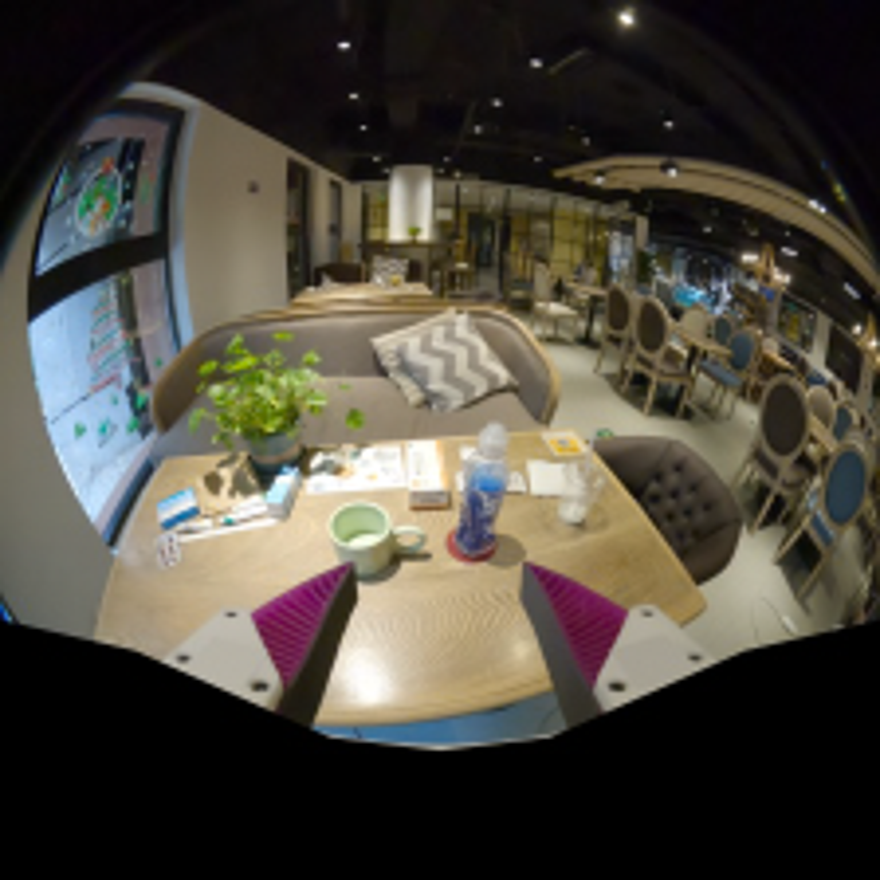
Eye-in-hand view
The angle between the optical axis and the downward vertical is 56°.
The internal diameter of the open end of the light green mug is 9.3 centimetres.
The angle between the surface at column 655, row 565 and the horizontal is 0°.
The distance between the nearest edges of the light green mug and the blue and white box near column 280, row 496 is 13.1 centimetres.
